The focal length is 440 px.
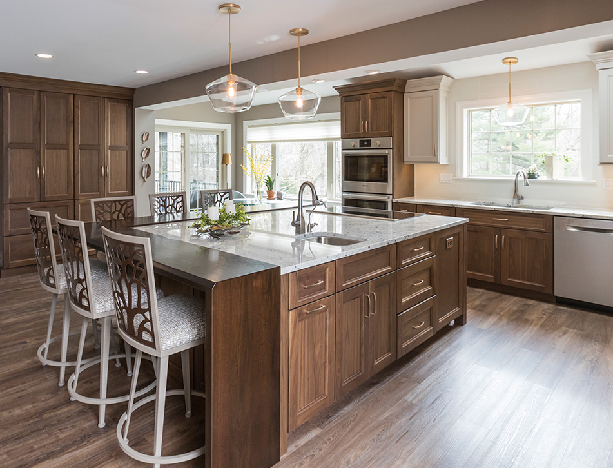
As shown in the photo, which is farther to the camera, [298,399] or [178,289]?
[178,289]

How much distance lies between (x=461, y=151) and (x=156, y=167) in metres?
5.08

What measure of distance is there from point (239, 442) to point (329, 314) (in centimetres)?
72

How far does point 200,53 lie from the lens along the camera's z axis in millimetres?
4150

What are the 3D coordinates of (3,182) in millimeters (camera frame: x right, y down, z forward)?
(-3577, -605, 5236)

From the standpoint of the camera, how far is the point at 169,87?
547cm

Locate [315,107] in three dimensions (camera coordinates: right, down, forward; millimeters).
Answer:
(68, -939, 3270)

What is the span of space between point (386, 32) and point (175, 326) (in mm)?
2676

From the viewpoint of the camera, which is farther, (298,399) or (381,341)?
(381,341)

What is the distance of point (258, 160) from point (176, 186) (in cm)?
158

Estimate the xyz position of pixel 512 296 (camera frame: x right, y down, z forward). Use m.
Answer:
(2.13, 0.65, 4.49)

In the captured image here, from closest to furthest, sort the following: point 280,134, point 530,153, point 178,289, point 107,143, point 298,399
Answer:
point 298,399 < point 178,289 < point 530,153 < point 107,143 < point 280,134

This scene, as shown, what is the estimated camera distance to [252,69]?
14.3 ft

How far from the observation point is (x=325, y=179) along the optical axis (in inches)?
286

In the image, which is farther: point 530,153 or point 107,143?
point 107,143

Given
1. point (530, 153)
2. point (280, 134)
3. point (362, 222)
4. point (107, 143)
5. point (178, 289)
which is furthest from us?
point (280, 134)

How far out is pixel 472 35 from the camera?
113 inches

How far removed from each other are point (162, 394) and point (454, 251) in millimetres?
2418

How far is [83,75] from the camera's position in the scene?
524 cm

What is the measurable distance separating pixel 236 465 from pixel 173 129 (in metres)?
6.91

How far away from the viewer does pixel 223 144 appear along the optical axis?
8504 millimetres

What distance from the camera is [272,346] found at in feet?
6.21

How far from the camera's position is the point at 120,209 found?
3918mm
